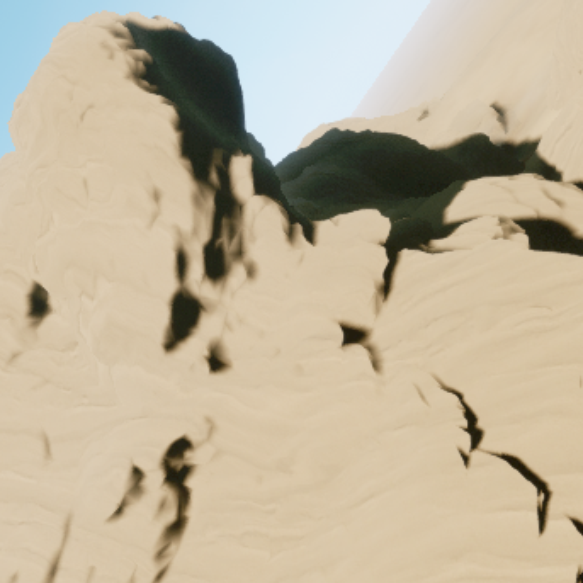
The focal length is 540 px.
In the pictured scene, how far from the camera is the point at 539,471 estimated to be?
1804 centimetres

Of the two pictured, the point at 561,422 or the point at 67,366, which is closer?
the point at 561,422

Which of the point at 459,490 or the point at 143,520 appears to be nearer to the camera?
the point at 459,490

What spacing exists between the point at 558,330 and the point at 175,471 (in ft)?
55.4

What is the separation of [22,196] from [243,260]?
12.9m

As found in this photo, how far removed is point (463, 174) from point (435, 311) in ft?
111

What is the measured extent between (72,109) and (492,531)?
24.5 meters

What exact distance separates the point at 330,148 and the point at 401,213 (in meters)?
29.0

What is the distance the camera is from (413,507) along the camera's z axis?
751 inches

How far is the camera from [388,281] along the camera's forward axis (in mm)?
25454

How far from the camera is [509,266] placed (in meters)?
21.8

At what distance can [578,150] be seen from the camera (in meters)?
41.7

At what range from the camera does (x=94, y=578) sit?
80.7ft

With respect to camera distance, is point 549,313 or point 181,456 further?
point 181,456

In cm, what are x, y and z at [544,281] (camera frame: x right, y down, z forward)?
(915, -41, 2064)

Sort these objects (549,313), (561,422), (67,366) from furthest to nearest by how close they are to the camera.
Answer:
(67,366), (549,313), (561,422)

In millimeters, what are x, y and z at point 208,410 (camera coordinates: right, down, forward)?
(-3794, 5265, 24064)

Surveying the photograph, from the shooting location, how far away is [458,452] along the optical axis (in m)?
18.9

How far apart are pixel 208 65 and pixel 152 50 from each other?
3781 millimetres

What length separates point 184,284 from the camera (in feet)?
81.5

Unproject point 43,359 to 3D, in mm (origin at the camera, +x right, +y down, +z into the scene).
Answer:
(-13691, 3689, 28911)

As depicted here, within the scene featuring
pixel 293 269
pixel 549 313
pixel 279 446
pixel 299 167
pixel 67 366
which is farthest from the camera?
pixel 299 167

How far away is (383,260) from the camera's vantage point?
81.9 ft
